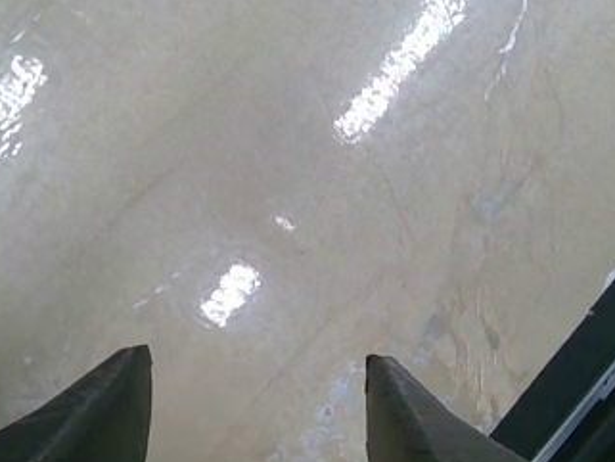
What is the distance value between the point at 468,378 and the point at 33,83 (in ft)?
0.69

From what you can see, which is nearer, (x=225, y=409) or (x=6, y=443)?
(x=6, y=443)

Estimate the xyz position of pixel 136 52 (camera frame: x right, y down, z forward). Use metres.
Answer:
(-0.060, -0.063, 0.265)

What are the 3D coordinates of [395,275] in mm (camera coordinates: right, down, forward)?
(36, 18, 305)

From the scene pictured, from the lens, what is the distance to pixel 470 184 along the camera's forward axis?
0.30m

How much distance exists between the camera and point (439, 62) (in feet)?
0.93

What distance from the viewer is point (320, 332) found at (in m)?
0.30

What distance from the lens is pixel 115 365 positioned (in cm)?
13.3

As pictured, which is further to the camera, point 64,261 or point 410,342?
point 410,342

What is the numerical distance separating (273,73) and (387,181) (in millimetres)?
61

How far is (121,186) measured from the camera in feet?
0.91

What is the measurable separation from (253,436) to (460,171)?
5.46 inches

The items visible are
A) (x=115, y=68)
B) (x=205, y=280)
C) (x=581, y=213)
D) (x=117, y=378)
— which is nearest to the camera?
(x=117, y=378)

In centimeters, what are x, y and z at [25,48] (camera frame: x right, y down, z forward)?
(-9.8, -6.3, 25.8)

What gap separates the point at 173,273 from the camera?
28.8cm

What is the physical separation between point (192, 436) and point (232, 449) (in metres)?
0.02

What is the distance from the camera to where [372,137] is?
0.29 meters

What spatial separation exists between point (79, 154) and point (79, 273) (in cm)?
4.5

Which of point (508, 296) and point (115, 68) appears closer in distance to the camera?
point (115, 68)

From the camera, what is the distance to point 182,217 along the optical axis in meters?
0.28

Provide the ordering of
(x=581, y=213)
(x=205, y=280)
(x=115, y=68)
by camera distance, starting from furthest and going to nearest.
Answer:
(x=581, y=213) → (x=205, y=280) → (x=115, y=68)

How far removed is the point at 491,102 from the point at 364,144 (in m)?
0.05

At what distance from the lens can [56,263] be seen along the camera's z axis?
27.9 cm
